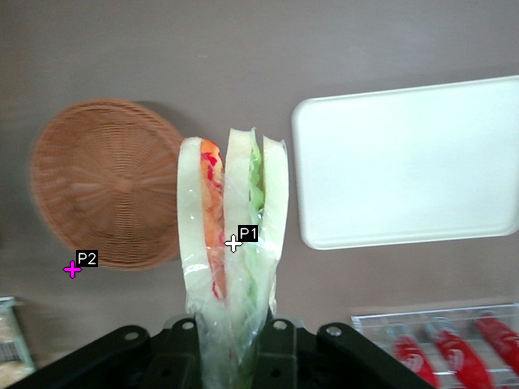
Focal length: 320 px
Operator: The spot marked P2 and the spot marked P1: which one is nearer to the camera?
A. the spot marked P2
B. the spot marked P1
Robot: B. the spot marked P1
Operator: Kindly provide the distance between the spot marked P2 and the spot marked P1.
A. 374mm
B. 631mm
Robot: B. 631mm
